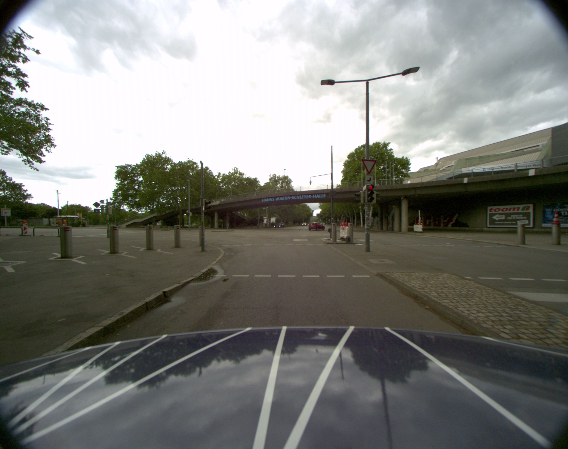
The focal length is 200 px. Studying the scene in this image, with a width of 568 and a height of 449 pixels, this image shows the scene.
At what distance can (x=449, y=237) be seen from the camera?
63.9 feet

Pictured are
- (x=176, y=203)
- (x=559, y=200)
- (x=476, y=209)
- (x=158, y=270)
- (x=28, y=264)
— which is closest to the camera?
(x=158, y=270)

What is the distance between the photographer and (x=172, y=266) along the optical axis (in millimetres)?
7649

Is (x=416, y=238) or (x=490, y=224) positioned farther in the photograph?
(x=490, y=224)

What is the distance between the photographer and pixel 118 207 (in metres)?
50.1

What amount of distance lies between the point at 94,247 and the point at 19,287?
8997 mm

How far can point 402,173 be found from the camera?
1911 inches

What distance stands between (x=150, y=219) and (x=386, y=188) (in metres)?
50.2

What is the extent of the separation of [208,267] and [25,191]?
8078 cm

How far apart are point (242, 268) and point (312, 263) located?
274 centimetres

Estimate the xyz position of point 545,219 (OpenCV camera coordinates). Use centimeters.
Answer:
(2800, -81, 2143)

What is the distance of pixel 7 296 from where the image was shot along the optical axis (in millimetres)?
4355

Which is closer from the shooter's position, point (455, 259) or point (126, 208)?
point (455, 259)

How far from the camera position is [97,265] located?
24.5ft

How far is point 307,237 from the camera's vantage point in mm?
20048

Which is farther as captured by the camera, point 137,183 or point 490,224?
point 137,183

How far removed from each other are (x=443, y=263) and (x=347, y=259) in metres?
3.52

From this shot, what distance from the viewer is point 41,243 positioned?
14340 mm

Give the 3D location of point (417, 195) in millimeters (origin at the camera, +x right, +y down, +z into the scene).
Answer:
(18032, -4235, 27126)

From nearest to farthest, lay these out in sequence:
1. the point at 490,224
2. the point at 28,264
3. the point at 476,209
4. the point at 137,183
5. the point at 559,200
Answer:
1. the point at 28,264
2. the point at 559,200
3. the point at 490,224
4. the point at 476,209
5. the point at 137,183

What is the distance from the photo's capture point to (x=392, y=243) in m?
15.0

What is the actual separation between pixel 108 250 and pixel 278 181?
231ft

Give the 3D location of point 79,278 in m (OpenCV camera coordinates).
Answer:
(-5.94, 1.49, 5.77)
